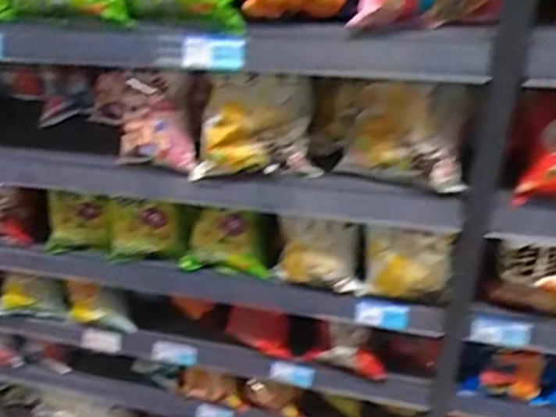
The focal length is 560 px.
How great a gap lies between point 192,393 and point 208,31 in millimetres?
899

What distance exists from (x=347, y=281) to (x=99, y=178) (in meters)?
0.459

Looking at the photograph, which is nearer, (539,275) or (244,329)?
(539,275)

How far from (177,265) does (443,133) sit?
0.537 metres

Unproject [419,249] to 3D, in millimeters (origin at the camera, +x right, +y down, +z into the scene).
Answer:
(207, 60, 818)

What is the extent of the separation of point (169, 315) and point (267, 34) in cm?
69.3

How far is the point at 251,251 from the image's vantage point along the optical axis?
0.968 meters

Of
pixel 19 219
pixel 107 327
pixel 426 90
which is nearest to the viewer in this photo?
pixel 426 90

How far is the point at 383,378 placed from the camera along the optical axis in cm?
103.5

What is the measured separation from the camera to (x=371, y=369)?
1.027 m

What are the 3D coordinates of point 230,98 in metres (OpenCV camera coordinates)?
(-0.064, -0.150, 0.757)

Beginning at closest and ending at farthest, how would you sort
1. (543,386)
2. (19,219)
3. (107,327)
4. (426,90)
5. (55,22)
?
(426,90)
(55,22)
(543,386)
(19,219)
(107,327)

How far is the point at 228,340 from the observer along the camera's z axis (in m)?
1.145

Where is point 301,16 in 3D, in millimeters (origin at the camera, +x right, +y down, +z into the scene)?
(28, -230, 667)

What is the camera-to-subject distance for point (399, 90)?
0.745m

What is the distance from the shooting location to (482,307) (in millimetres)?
861

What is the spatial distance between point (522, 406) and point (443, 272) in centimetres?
36.3

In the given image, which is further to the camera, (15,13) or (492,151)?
(15,13)

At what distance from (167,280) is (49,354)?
0.554 metres

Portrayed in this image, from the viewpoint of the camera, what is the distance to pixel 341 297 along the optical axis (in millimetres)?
945

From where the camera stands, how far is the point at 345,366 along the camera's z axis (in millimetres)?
1042

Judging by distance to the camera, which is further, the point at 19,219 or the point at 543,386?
the point at 19,219

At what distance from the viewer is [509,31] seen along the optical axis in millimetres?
591
